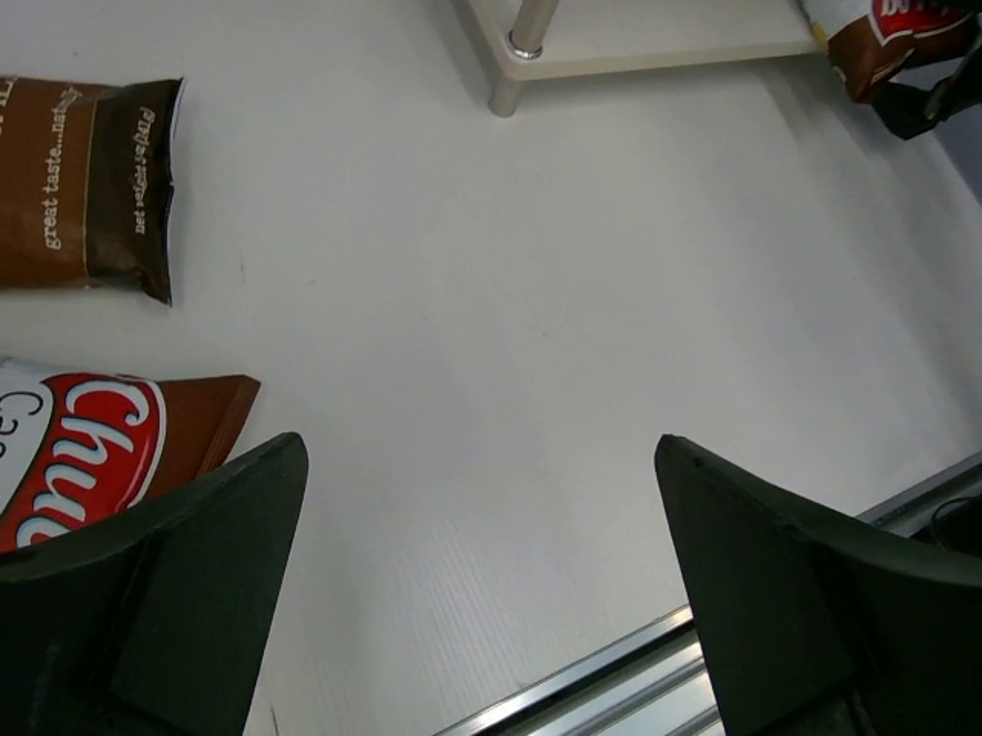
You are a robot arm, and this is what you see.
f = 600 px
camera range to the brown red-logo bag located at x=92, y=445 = 288 millimeters
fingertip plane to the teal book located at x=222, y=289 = no teal book in this image
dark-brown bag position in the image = x=85, y=184
